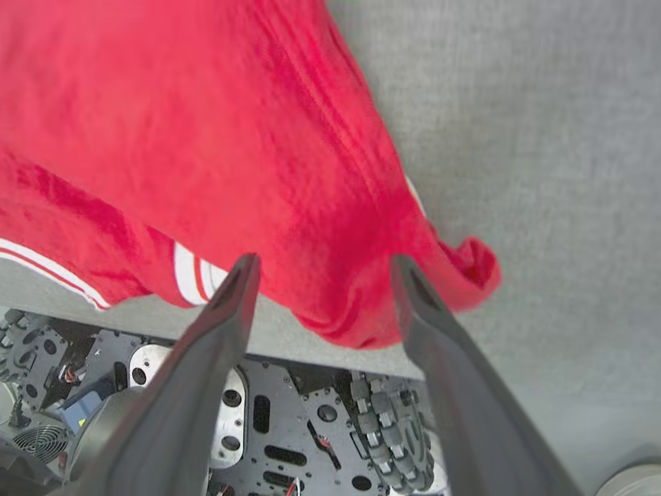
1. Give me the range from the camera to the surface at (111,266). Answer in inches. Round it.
7 inches
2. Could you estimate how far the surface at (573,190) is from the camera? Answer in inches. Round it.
5 inches
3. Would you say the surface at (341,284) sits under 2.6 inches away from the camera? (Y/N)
N
